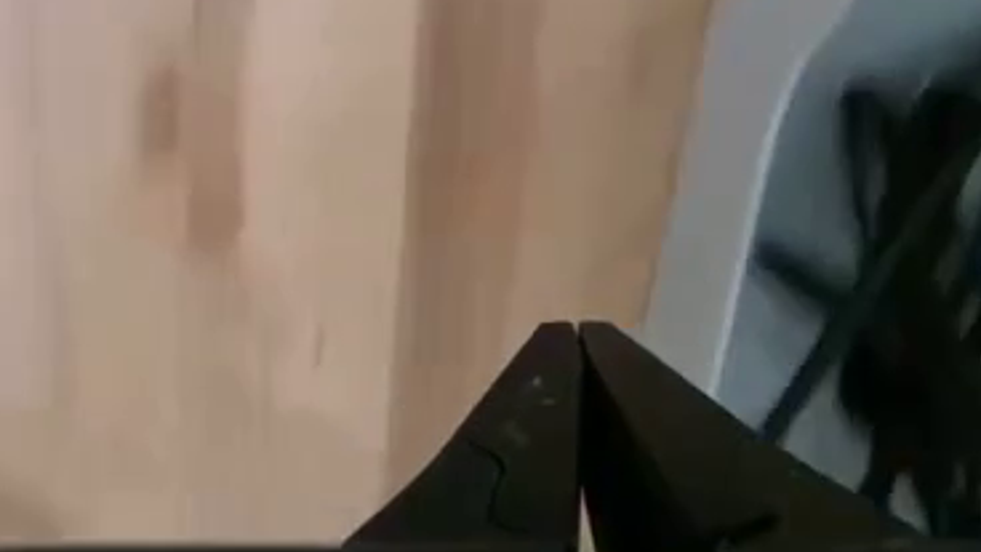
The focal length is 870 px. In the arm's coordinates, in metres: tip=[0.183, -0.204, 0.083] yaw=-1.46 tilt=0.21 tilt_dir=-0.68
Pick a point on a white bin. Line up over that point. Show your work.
White bin: at (902, 9)
Going straight down, the gripper lands at: (482, 216)
Error right in the picture ≈ 0.093 m
Error up in the picture ≈ 0.046 m
Picture right, in the arm's axes = (cos(yaw), sin(yaw)) = (cos(-1.46), sin(-1.46)) = (0.111, -0.994)
Picture up, in the arm's axes = (-sin(yaw), cos(yaw)) = (0.994, 0.111)
Move = error right · picture right + error up · picture up = 0.093 · (0.111, -0.994) + 0.046 · (0.994, 0.111) = (0.056, -0.087) m
Goal = tip + move = (0.183, -0.204) + (0.056, -0.087) = (0.239, -0.291) m
Length of the move = √(0.056² + (-0.087)²) = 0.103 m
Lined up to begin with (within 0.02 m)? 0.103 ≥ 0.02, so no
